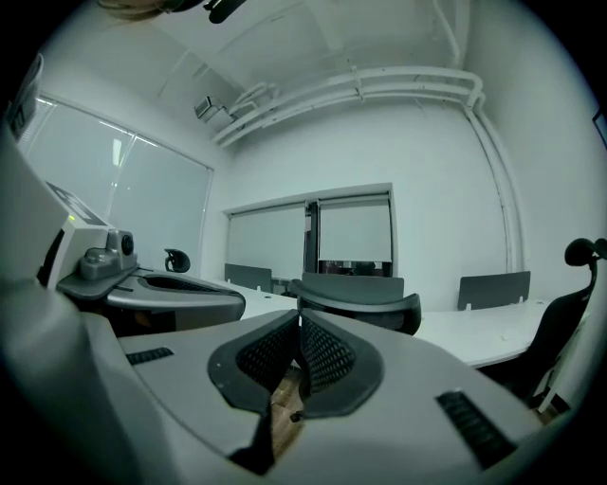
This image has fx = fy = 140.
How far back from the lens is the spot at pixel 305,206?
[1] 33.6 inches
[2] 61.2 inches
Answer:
[2]
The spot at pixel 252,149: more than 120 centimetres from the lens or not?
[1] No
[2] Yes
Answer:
[2]
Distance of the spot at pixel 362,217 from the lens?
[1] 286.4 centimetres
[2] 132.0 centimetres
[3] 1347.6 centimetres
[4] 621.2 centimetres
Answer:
[2]
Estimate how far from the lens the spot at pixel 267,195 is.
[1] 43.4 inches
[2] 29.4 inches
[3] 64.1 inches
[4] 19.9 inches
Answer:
[3]
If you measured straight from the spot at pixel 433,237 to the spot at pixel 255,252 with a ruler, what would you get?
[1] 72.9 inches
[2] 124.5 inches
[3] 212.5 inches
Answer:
[1]
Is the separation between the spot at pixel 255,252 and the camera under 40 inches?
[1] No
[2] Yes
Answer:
[1]
